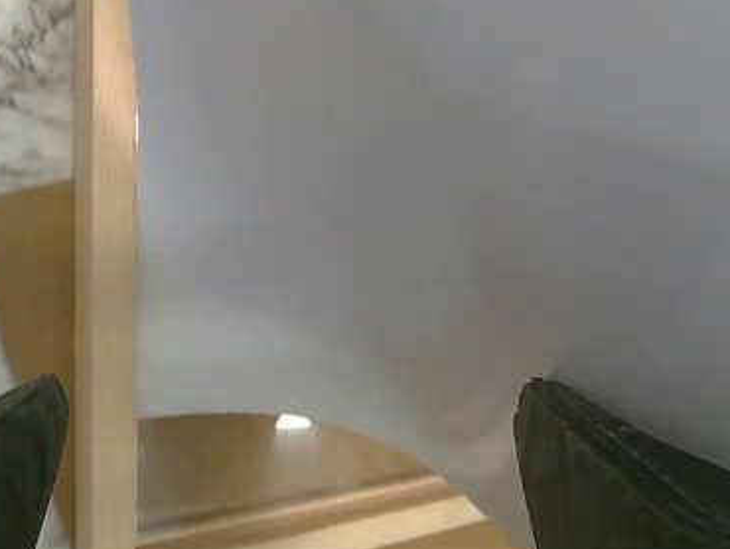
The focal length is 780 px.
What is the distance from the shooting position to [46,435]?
0.133 metres

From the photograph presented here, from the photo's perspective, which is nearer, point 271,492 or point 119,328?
point 119,328

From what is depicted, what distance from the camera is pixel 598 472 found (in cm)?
10.5

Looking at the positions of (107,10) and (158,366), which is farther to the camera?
(158,366)

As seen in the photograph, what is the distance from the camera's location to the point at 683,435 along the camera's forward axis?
12.1 cm

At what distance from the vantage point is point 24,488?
12.2 centimetres

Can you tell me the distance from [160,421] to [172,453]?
0.045 feet

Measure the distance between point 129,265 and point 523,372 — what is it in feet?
0.482

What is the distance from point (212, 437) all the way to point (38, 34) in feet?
0.516

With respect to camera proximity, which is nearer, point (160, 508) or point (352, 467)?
point (160, 508)

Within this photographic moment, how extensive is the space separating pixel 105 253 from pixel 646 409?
18.0 centimetres

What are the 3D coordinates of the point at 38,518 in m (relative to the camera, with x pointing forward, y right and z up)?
(0.129, -0.056, -0.042)

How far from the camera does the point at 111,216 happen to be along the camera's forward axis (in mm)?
250

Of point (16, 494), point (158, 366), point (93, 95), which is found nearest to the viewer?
point (16, 494)

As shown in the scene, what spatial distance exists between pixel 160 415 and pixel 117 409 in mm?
32

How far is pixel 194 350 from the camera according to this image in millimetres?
279

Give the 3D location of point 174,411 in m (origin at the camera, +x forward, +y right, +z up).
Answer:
(0.286, -0.072, -0.052)

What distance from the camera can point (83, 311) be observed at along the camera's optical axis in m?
0.253

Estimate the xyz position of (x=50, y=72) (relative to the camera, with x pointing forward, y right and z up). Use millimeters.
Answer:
(254, -105, 67)

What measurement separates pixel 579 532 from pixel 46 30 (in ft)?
0.750

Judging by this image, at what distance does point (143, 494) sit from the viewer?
0.927 ft

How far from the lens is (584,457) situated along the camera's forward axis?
0.363 feet

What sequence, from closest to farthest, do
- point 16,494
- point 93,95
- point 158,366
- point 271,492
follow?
point 16,494 → point 93,95 → point 158,366 → point 271,492
